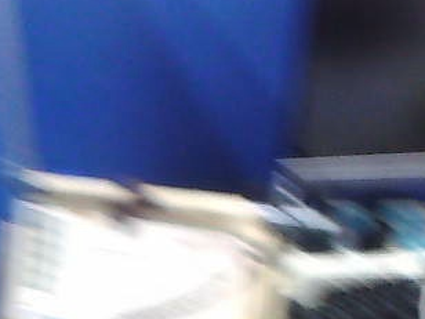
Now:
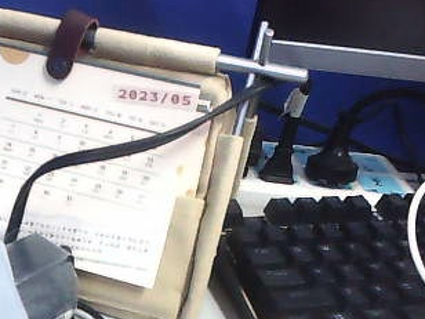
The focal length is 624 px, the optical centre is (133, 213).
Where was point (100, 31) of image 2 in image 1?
[157, 192]
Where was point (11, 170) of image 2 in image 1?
[99, 305]
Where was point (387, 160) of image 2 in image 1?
out of view
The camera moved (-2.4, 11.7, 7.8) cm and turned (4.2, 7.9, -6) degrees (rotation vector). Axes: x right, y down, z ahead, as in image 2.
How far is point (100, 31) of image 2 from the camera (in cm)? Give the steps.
Same point in image 1: (157, 192)
Lens distortion: small
Corrected for the turn = (157, 192) rotated by (-4.2, -7.9, 6) degrees = (71, 236)
Disparity in y = 236 − 31 = 205 px
Pixels from centre = 236 − 213 = 23 px
Depth = (focal length × move down − pixels from centre × move ahead) / disparity = (624 × 11.7 − 23 × 7.8) / 205 = (7300.8 − 179.4) / 205 = 7121.4 / 205 = 34.7 cm
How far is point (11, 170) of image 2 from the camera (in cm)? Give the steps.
Same point in image 1: (99, 305)
Lens distortion: small
Corrected for the turn = (99, 305) rotated by (-4.2, -7.9, 6) degrees = (-2, 346)
Disparity in y = 346 − 170 = 176 px
Pixels from centre = 346 − 213 = 133 px
Depth = (focal length × move down − pixels from centre × move ahead) / disparity = (624 × 11.7 − 133 × 7.8) / 176 = (7300.8 − 1037.4) / 176 = 6263.4 / 176 = 35.6 cm
